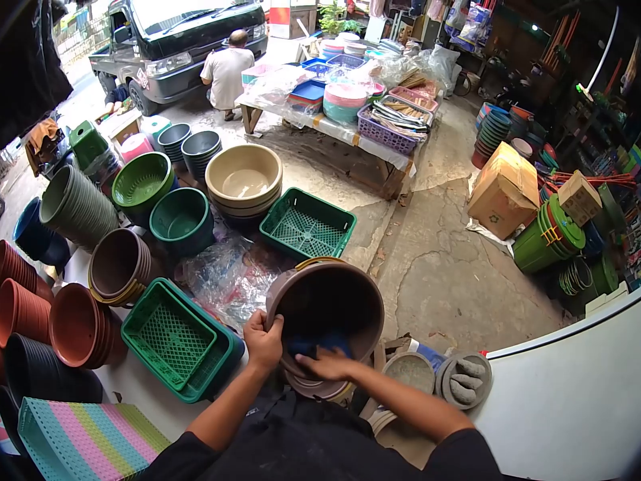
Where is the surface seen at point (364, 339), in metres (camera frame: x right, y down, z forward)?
(0.100, 0.225, 0.524)

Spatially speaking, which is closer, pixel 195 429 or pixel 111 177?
pixel 195 429

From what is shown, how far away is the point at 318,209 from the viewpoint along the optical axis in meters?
1.094

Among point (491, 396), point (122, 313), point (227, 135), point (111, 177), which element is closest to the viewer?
point (491, 396)

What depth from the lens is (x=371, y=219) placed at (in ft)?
5.843

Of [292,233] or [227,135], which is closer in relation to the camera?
[292,233]

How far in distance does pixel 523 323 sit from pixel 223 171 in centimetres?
237.5

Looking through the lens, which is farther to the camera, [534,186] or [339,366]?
[534,186]

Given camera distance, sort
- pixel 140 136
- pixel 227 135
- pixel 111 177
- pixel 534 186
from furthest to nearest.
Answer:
pixel 227 135 → pixel 534 186 → pixel 140 136 → pixel 111 177

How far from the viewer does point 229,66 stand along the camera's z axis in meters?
1.658

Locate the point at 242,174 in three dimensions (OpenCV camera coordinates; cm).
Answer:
(-34.6, -29.1, 103.3)

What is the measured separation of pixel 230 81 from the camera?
180.3 cm

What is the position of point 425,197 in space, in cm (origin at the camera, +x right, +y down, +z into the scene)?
(89.6, -36.6, 195.2)

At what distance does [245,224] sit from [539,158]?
400.1 centimetres

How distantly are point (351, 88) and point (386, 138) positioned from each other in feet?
1.486

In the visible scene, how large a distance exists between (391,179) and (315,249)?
38.10 inches

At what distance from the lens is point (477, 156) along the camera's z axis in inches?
86.89

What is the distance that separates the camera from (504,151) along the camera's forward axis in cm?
162.9

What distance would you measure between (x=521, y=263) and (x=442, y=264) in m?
0.898

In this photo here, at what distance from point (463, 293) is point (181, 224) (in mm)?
1833

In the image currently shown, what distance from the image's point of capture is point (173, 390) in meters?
0.503

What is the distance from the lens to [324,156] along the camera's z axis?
6.679ft

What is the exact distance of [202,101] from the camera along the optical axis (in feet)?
6.991
